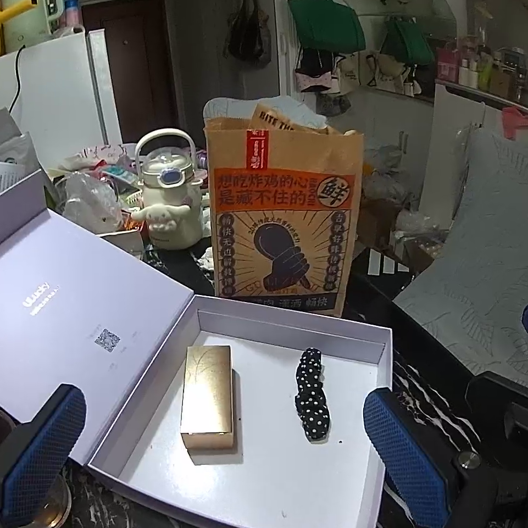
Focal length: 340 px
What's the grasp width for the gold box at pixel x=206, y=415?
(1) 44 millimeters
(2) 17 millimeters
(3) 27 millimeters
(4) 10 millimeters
1

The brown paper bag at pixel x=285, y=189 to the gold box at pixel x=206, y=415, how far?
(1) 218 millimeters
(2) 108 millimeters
1

